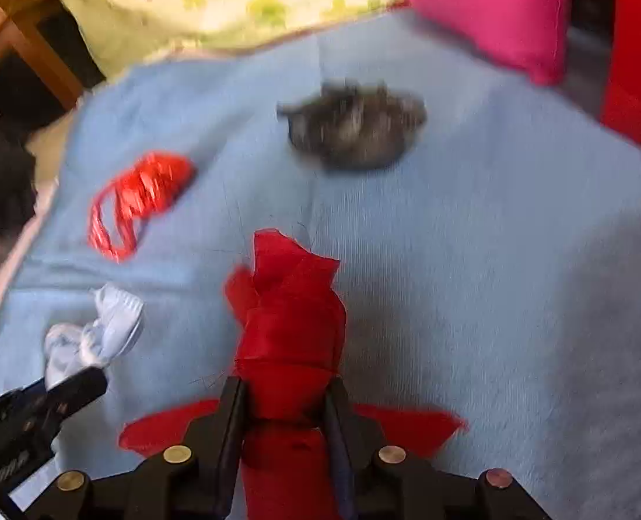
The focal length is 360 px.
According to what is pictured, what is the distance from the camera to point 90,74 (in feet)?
2.605

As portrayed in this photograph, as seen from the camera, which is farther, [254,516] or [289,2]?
[289,2]

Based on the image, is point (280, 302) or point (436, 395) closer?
point (280, 302)

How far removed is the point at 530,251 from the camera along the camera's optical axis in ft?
0.583

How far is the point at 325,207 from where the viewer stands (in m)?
0.240

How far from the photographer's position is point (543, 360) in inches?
5.63

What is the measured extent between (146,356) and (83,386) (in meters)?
0.069

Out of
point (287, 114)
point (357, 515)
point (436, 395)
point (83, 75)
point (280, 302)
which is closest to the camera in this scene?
point (357, 515)

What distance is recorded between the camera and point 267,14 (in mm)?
608

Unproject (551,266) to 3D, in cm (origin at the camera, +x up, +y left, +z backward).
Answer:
(-0.1, -12.9, -16.8)

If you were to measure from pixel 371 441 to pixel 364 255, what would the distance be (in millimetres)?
137

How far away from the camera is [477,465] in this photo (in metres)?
0.127

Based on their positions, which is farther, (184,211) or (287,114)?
(184,211)

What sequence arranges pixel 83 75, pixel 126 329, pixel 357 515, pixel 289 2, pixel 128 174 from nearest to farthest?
1. pixel 357 515
2. pixel 126 329
3. pixel 128 174
4. pixel 289 2
5. pixel 83 75

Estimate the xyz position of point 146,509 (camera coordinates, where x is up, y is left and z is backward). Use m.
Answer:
(-0.049, 0.033, -0.051)

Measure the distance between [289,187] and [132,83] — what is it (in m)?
0.474

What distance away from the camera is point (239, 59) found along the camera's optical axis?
0.559 m

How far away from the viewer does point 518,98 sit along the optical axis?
0.253 m

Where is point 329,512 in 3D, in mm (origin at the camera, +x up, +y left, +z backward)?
(-78, -5, -91)

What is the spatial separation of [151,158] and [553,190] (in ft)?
1.119

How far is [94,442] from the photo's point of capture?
19.4cm

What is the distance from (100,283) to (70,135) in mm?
450

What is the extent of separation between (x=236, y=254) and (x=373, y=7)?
24.59 inches
